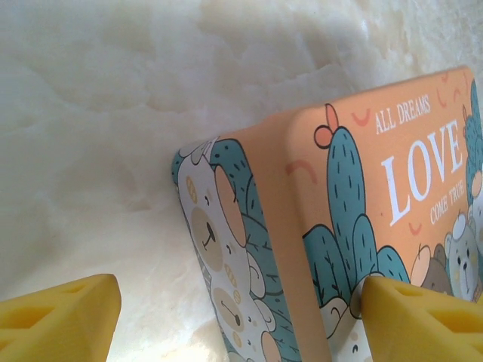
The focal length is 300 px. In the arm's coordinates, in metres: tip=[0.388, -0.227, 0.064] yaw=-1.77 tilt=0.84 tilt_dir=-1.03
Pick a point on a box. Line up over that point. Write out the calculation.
Box: pixel (312, 200)
Spot straight below the gripper: (168, 266)
Gap right in the image ≈ 0.004 m
Gap up in the image ≈ 0.029 m
Image right, in the arm's axes = (cos(yaw), sin(yaw)) = (cos(-1.77), sin(-1.77)) = (-0.198, -0.980)
Image up, in the arm's axes = (-sin(yaw), cos(yaw)) = (0.980, -0.198)
Move = gap right × image right + gap up × image up = 0.004 × (-0.198, -0.980) + 0.029 × (0.980, -0.198) = (0.028, -0.010) m
Goal = tip + move = (0.388, -0.227) + (0.028, -0.010) = (0.416, -0.237) m
Length of the move = √(0.028² + (-0.010)²) = 0.030 m
Lined up before the move (within 0.02 m)? 0.030 ≥ 0.02, so no
